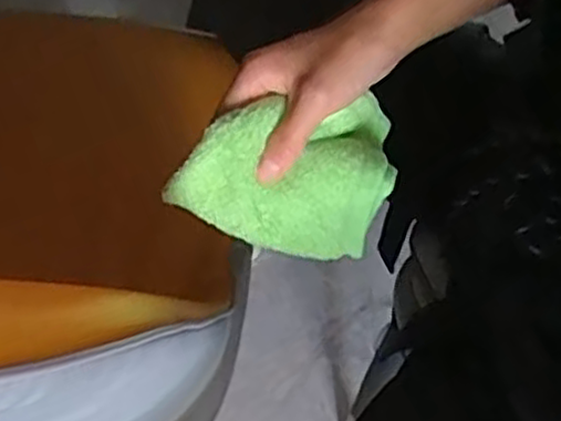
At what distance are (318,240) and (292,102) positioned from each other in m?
0.084

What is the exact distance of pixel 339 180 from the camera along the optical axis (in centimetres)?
46.1

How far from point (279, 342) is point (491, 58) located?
0.581 m

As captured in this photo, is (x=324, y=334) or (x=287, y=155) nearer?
(x=287, y=155)

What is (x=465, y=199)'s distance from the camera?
49.7 centimetres

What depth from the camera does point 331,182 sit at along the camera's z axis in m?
0.460

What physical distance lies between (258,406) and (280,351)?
8.3 centimetres

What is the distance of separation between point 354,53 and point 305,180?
0.078 m

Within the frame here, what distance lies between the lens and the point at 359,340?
1.080 m

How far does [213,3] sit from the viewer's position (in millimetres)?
815

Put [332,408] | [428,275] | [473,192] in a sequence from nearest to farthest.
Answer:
[473,192] → [428,275] → [332,408]

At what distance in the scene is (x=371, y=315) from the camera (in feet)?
3.652

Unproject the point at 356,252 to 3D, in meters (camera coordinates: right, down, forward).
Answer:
(0.047, 0.025, 0.478)

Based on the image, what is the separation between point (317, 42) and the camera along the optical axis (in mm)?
444

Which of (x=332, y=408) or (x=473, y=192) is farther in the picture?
(x=332, y=408)

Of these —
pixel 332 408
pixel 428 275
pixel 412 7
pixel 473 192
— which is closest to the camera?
pixel 412 7

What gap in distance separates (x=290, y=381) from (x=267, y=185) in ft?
2.146

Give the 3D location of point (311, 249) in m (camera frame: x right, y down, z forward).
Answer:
(0.019, 0.024, 0.468)

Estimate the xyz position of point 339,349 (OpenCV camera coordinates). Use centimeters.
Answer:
(8.2, 19.3, 108.5)

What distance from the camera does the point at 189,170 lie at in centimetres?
44.2

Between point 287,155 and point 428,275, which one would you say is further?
point 428,275

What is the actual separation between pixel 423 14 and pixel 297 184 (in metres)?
0.120

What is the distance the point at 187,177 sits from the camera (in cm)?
44.4
